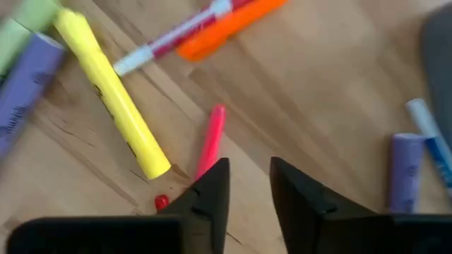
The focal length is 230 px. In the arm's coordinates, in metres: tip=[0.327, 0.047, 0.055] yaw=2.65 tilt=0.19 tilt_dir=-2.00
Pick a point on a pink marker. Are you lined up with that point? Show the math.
Pink marker: at (211, 141)
Where the gripper would land: (244, 137)
Gap right in the image ≈ -0.025 m
Gap up in the image ≈ -0.002 m
Image right, in the arm's axes = (cos(yaw), sin(yaw)) = (cos(2.65), sin(2.65)) = (-0.882, 0.472)
Image up, in the arm's axes = (-sin(yaw), cos(yaw)) = (-0.472, -0.882)
Move = gap right × image right + gap up × image up = -0.025 × (-0.882, 0.472) + (-0.002) × (-0.472, -0.882) = (0.023, -0.010) m
New position = tip + move = (0.327, 0.047) + (0.023, -0.010) = (0.350, 0.037) m
Length of the move = √(0.023² + (-0.010)²) = 0.025 m
Lined up (within 0.02 m)? 0.025 ≥ 0.02, so no
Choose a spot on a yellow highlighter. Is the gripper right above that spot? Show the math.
Yellow highlighter: at (113, 92)
Where the gripper would land: (244, 137)
Gap right in the image ≈ -0.088 m
Gap up in the image ≈ 0.035 m
Image right, in the arm's axes = (cos(yaw), sin(yaw)) = (cos(2.65), sin(2.65)) = (-0.882, 0.472)
Image up, in the arm's axes = (-sin(yaw), cos(yaw)) = (-0.472, -0.882)
Move = gap right × image right + gap up × image up = -0.088 × (-0.882, 0.472) + 0.035 × (-0.472, -0.882) = (0.061, -0.072) m
New position = tip + move = (0.327, 0.047) + (0.061, -0.072) = (0.388, -0.025) m
Length of the move = √(0.061² + (-0.072)²) = 0.094 m
Lined up (within 0.02 m)? 0.094 ≥ 0.02, so no
